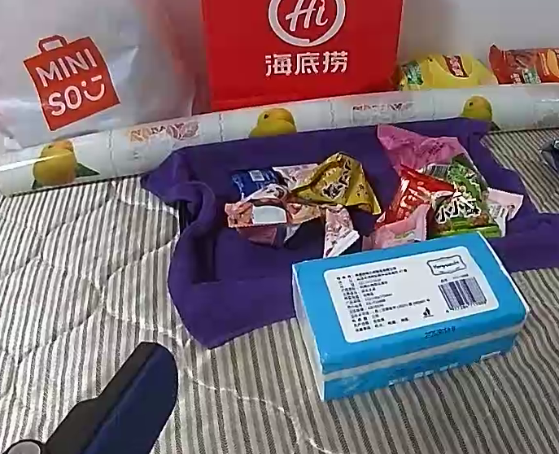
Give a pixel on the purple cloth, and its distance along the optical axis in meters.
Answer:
(220, 287), 0.381 meters

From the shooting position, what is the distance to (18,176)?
0.510m

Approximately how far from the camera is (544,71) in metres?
0.646

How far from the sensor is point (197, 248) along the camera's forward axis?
1.412 feet

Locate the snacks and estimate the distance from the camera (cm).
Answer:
(336,181), 45.1 cm

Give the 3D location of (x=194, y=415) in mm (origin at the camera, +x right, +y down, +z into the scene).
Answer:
(-65, 135, 343)

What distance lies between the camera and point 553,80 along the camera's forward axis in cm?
64.6

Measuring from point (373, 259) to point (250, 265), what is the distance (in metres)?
0.125

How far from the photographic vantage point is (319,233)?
47.0 centimetres

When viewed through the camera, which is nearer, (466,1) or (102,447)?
(102,447)

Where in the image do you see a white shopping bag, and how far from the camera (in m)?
[57,27], 0.444 m

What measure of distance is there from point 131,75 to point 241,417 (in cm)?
36.0

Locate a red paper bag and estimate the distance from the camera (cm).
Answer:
(305, 2), 50.2 cm

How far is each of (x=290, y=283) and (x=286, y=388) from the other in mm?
81

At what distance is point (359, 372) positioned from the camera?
0.326 metres

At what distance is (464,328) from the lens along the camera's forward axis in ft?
1.055

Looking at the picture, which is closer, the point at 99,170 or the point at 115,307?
the point at 115,307

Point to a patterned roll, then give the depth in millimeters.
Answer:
(317, 124), 542 millimeters

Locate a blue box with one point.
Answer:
[411,312]

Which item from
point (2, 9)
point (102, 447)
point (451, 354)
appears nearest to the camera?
point (102, 447)

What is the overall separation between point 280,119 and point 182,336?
0.851 feet

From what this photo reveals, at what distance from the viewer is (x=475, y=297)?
333 millimetres

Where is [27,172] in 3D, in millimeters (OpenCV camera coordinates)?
(-286, -57, 510)
